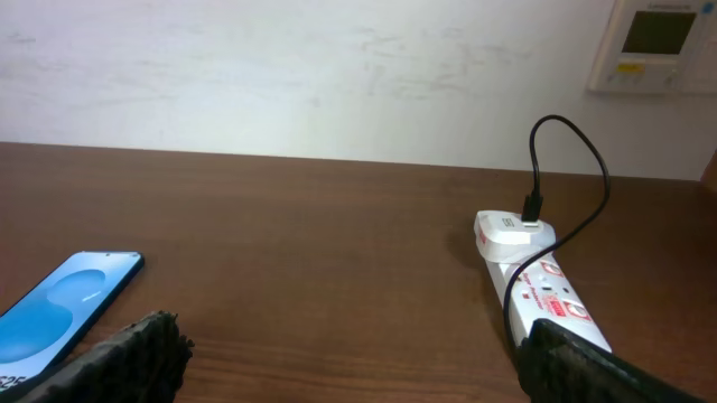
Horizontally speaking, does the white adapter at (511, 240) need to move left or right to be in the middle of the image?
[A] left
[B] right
A
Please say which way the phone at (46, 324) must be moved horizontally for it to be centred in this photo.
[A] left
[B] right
B
